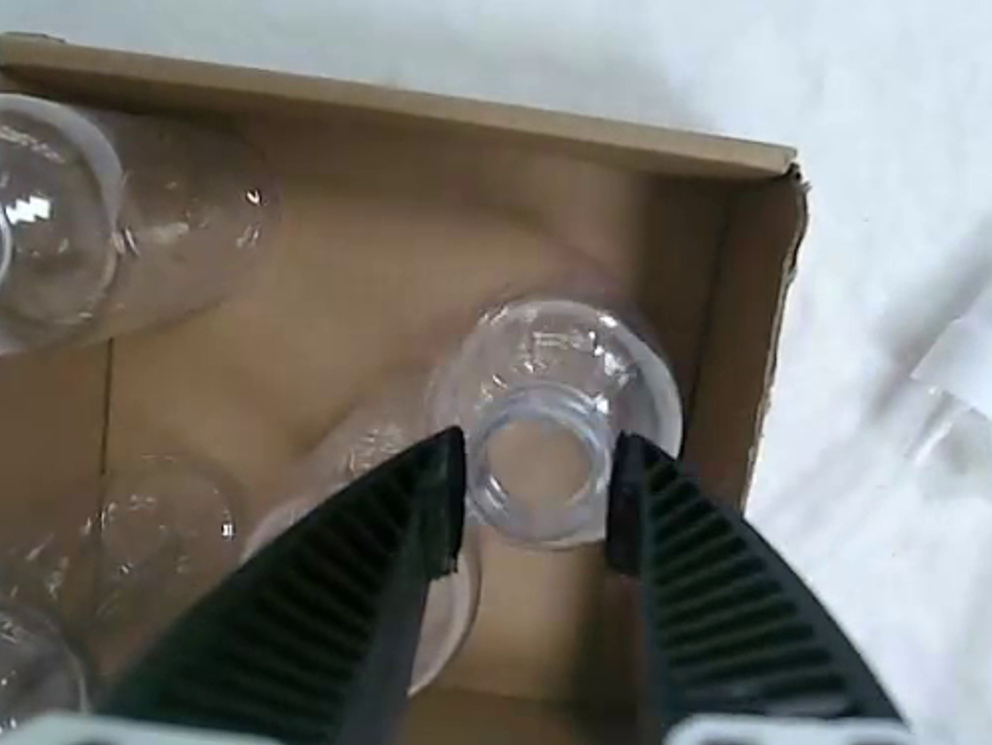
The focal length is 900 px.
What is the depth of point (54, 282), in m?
0.159
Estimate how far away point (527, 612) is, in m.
0.243
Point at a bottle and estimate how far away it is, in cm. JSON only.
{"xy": [36, 224], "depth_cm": 15.4}
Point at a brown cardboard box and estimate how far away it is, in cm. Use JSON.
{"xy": [426, 204], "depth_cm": 22.9}
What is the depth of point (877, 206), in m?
0.223
